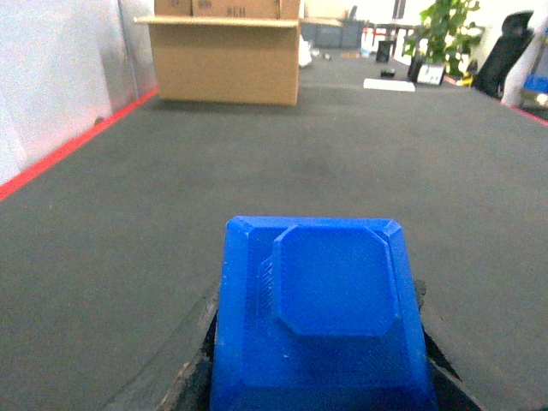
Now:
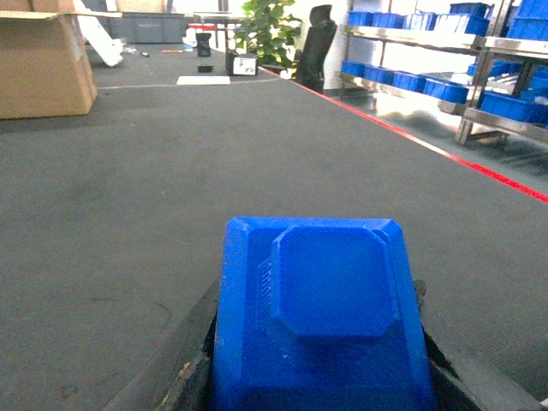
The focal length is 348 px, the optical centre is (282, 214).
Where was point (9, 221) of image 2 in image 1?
[264, 180]
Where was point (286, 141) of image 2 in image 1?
[486, 152]
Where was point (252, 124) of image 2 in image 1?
[446, 131]
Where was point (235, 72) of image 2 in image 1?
[419, 79]
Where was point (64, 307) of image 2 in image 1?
hidden
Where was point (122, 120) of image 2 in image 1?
[325, 113]
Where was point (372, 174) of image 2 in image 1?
out of view
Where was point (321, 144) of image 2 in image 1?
[527, 159]
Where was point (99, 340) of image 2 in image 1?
hidden
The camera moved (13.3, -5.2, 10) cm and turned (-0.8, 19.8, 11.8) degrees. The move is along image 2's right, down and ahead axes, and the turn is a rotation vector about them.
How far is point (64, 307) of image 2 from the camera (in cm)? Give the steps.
Same point in image 1: hidden, so can't triangulate
Depth by eye: about 36.4 cm
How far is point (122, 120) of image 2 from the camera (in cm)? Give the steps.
Same point in image 1: (325, 113)
Lens distortion: small
With the camera's turn undone = (325, 113) rotated by (0.8, -19.8, -11.8) degrees = (181, 111)
Shift in x = 181 - 122 = 59 px
Pixels from centre = 181 - 282 = -101 px
Depth = (focal length * move right - pixels from centre * move ahead) / shift = (348 * 13.3 - (-101) * 10) / 59 = (4628.4 - (-1010)) / 59 = 5638.4 / 59 = 95.6 cm
